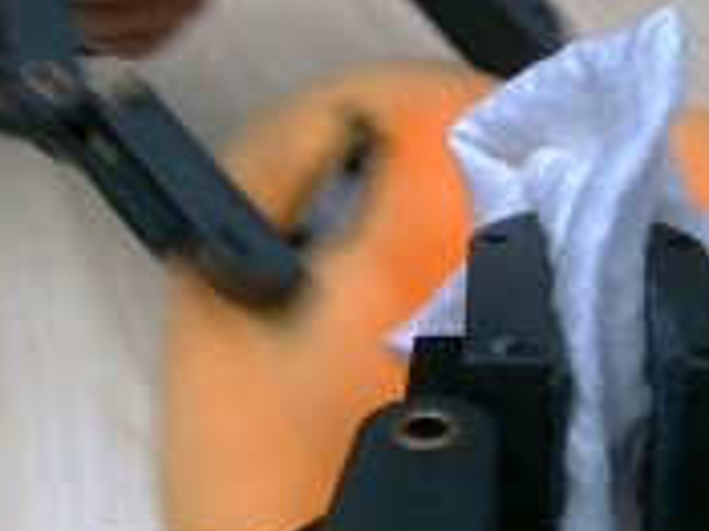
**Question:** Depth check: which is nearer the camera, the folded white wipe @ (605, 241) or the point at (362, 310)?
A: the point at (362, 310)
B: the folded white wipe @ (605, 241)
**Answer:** B

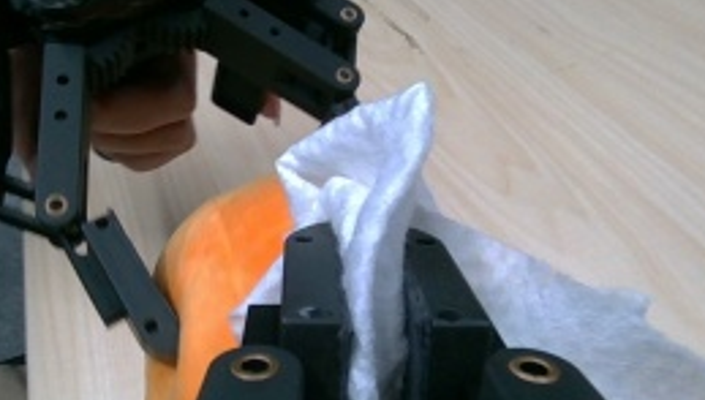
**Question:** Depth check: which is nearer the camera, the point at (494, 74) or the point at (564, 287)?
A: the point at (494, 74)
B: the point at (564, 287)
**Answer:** B

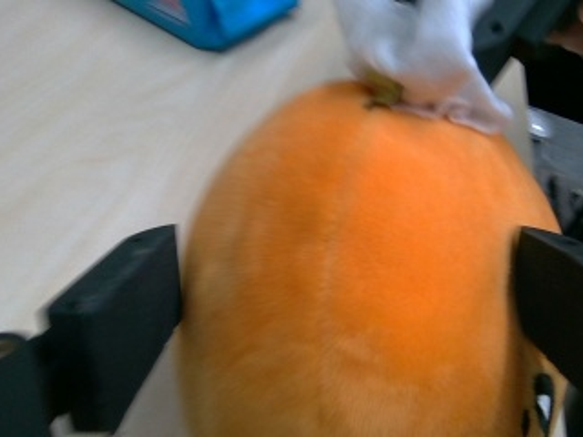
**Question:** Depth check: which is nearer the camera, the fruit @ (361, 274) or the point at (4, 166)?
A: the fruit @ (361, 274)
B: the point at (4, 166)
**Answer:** A

